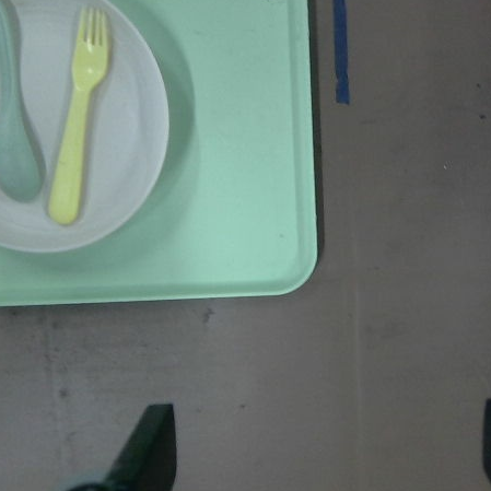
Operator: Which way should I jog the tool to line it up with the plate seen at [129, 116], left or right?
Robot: left
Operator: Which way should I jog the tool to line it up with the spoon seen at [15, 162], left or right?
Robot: left
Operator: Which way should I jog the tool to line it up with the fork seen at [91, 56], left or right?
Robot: left
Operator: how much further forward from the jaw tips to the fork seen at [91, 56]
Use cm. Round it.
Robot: 23
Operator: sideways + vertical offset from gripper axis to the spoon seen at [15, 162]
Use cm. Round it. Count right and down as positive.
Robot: [-23, -9]
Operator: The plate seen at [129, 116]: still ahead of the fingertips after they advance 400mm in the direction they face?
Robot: no
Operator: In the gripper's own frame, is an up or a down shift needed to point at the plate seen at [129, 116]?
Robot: up
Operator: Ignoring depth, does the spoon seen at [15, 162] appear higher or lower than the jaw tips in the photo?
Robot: higher
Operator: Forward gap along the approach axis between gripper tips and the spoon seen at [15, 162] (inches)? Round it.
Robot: 9
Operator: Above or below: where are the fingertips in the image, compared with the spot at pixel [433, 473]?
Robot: above
